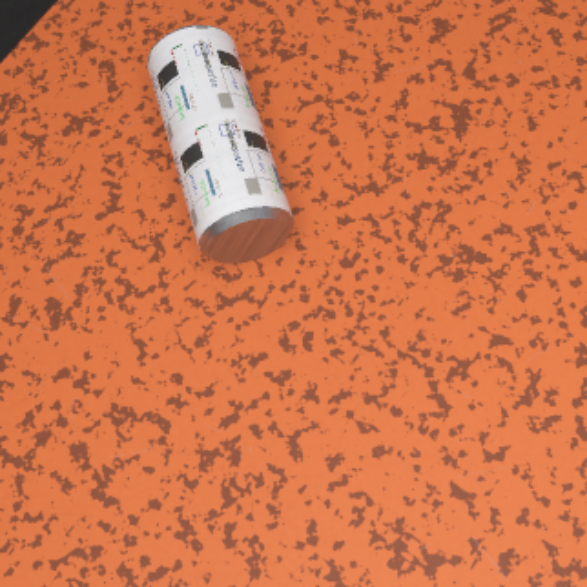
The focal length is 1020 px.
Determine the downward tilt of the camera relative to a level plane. 65°.
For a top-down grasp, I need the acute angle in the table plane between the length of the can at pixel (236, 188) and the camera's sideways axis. 74°.
